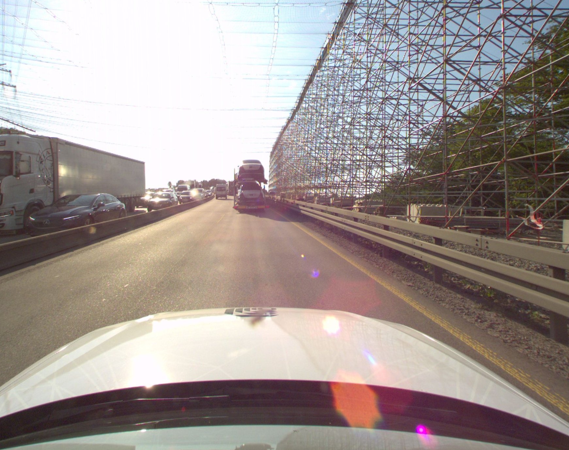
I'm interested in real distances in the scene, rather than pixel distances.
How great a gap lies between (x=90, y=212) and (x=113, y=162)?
1030 cm

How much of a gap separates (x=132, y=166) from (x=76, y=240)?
53.6ft

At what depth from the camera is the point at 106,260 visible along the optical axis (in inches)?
264

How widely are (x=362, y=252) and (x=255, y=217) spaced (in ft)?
34.7

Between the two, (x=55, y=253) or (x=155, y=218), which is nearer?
(x=55, y=253)

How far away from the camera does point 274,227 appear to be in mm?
13242

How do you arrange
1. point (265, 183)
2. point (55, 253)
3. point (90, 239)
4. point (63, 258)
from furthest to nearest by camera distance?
point (265, 183) > point (90, 239) > point (55, 253) > point (63, 258)

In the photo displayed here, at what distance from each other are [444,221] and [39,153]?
1609 centimetres

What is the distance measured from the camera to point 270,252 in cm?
790

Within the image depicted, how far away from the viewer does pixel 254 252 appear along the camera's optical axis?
25.6 ft

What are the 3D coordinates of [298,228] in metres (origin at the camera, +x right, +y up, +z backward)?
(0.48, -0.10, -12.85)

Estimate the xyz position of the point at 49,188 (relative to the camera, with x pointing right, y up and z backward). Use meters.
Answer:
(-10.09, 1.50, -12.39)

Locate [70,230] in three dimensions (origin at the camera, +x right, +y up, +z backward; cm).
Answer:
(-594, -18, -821)

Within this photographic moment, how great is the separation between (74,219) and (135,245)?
3.10 meters

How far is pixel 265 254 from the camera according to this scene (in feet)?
25.1

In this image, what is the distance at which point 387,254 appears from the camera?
7655mm

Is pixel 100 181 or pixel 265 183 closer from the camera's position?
pixel 100 181

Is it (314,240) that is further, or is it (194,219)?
(194,219)

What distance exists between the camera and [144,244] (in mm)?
8766

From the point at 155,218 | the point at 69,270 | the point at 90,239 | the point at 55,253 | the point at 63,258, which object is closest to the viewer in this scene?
the point at 69,270

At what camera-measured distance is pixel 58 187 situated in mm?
12962

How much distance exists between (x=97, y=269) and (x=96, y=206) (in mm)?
5999

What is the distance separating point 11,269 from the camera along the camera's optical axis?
5970 mm
